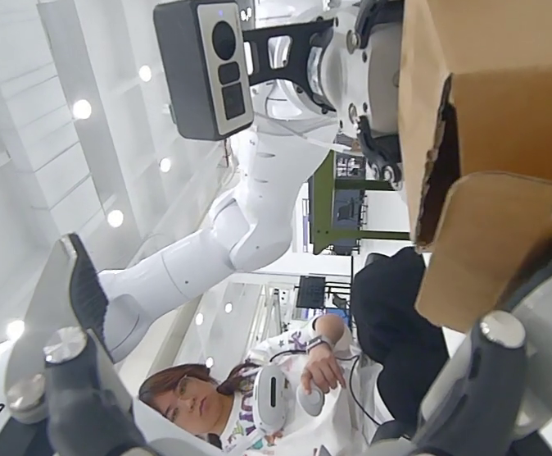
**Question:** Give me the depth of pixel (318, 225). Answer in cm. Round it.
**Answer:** The camera is 109 cm from pixel (318, 225).

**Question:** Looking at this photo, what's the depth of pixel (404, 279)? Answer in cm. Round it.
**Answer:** Roughly 71 cm.

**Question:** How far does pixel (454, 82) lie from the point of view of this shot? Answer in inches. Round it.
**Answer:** 4 in from the camera.

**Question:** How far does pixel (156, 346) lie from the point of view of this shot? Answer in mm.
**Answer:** Depth: 5223 mm.

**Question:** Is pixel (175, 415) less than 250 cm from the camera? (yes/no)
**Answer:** Yes.

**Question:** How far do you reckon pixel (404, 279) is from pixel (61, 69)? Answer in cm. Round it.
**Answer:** Looks like 537 cm.

